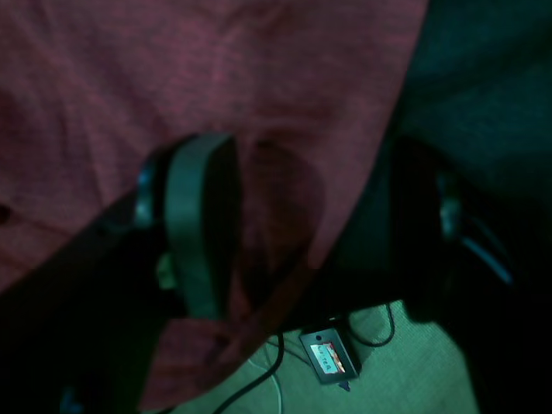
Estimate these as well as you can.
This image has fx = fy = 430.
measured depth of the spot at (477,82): 10.0 centimetres
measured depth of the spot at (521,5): 9.2 centimetres
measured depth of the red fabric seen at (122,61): 12.2 centimetres
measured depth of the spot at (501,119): 10.0 centimetres
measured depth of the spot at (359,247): 10.9 centimetres
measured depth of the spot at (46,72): 12.6 centimetres
